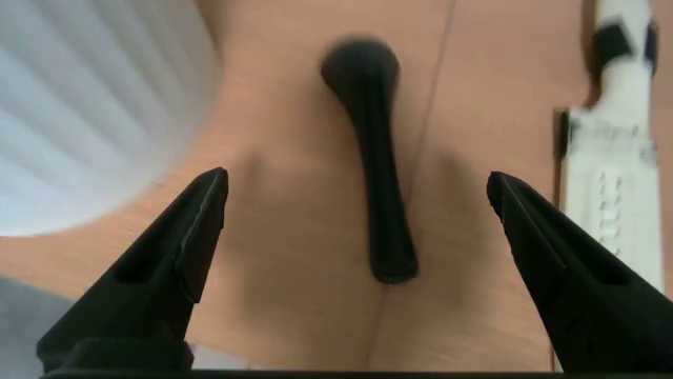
less depth (the white holder at (95, 105) vs the black utensil at (373, 179)) ... the white holder
spatial distance the white holder at (95, 105) to the black utensil at (373, 179) ... 13.0 cm
the spot at (459, 194) or the spot at (111, 121) nearer camera ... the spot at (111, 121)
the spot at (207, 63) z distance from camera ... 19.1 cm
more distant: the spot at (451, 306) or the spot at (187, 203) ... the spot at (451, 306)
spatial distance the spot at (285, 172) to the spot at (207, 63) ... 7.4 cm
estimated depth of the spot at (469, 261) ... 19.2 cm
